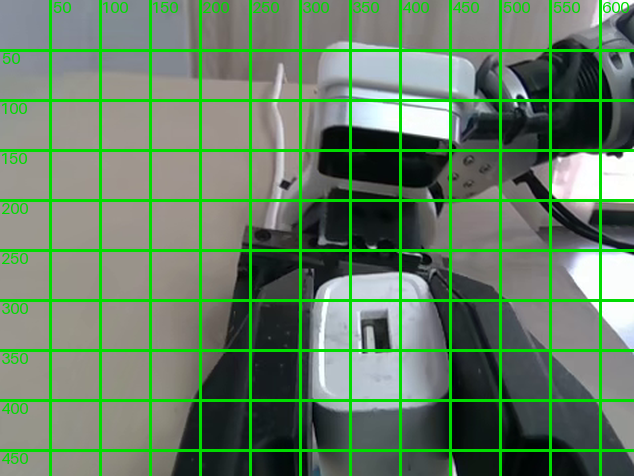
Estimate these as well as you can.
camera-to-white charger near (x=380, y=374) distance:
0.077 m
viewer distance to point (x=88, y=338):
0.228 m
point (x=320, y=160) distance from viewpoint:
0.172 m
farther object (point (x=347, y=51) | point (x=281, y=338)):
Point (x=347, y=51)
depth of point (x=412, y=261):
0.177 m
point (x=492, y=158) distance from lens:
0.268 m
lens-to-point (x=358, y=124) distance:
0.146 m
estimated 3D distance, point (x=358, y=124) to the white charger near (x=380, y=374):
0.086 m
